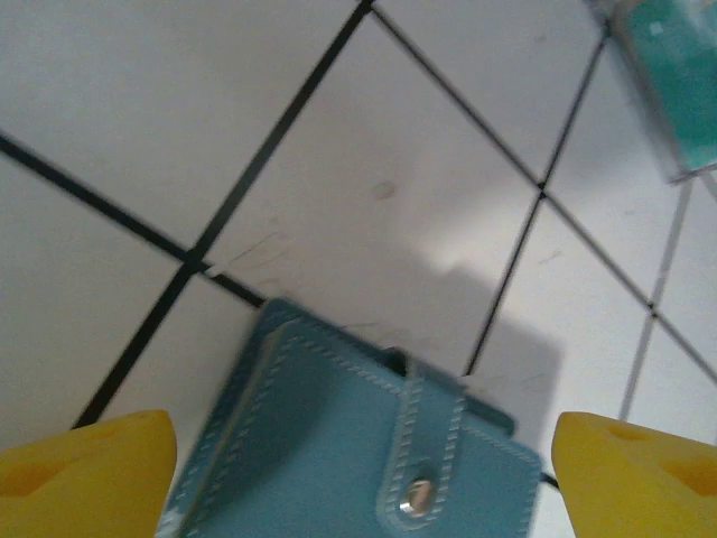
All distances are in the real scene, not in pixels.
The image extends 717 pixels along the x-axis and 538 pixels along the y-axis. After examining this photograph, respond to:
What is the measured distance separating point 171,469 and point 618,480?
8.2cm

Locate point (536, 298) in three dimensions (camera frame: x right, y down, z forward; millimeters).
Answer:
(72, 11, 177)

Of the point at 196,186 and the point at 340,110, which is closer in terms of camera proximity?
the point at 196,186

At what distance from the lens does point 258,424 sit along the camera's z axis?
0.329 ft

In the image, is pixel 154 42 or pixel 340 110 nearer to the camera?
pixel 154 42

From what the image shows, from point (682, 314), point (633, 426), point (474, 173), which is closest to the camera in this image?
point (633, 426)

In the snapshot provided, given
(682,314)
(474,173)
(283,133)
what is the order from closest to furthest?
(283,133), (474,173), (682,314)

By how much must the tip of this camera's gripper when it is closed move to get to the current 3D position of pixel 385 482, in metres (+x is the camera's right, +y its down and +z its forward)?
(0.006, 0.020, 0.020)

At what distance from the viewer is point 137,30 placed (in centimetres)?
10.7

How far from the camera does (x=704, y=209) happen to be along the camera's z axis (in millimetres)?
256

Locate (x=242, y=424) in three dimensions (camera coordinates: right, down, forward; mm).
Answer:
(-25, 34, 99)

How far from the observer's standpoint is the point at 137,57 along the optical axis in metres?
0.11

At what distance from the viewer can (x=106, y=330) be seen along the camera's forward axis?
102 millimetres

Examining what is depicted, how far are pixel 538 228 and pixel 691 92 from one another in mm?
113

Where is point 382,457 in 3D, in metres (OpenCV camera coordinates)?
(0.007, 0.048, 0.115)

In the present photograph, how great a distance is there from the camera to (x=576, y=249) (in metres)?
0.19

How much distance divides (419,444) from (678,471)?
6.3cm

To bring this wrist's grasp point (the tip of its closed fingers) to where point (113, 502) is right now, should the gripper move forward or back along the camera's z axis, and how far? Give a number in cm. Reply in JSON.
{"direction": "back", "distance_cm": 2.3}

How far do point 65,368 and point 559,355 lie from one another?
173 mm

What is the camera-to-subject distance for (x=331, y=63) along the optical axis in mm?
134

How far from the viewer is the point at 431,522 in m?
0.12

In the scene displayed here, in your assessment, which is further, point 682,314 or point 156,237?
point 682,314

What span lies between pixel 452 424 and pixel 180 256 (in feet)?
0.29

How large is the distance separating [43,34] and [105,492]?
97 mm

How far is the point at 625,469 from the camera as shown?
0.227 feet

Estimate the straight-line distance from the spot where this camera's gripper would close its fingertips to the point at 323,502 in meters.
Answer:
0.03

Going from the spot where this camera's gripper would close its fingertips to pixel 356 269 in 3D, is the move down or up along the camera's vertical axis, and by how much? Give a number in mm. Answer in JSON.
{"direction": "up", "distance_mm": 35}
